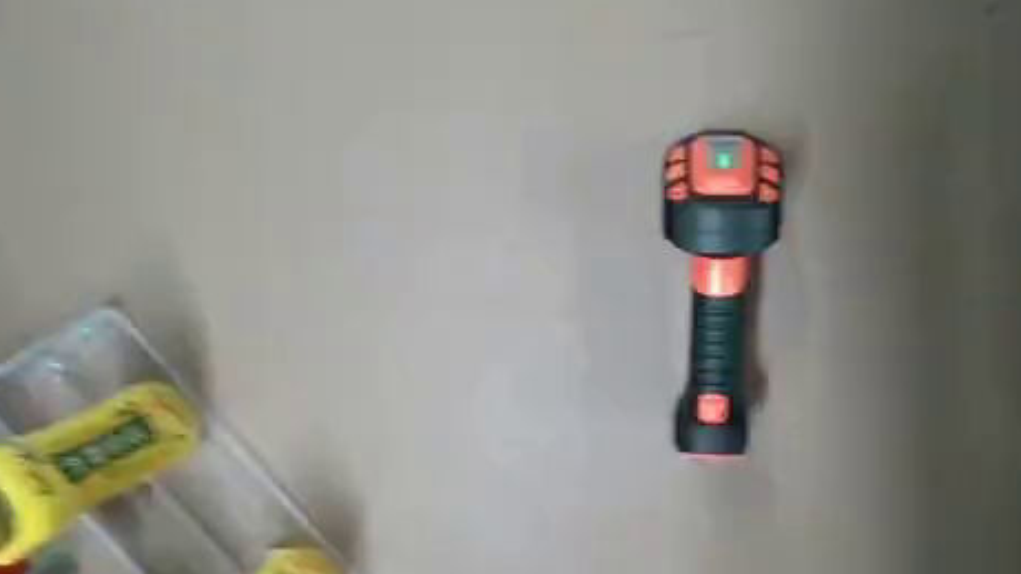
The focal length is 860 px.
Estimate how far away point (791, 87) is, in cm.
54.0
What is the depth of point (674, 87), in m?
0.546
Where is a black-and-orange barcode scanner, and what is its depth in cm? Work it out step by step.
Position in the image: (720, 180)
Edge pixels: (723, 131), (723, 455)
Apparent size = 455 - 131 = 324 px
Real size: about 19.3 cm
Distance = focal length * real size / apparent size = 860 * 19.3 / 324 = 51.2 cm
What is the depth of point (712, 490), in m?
0.609
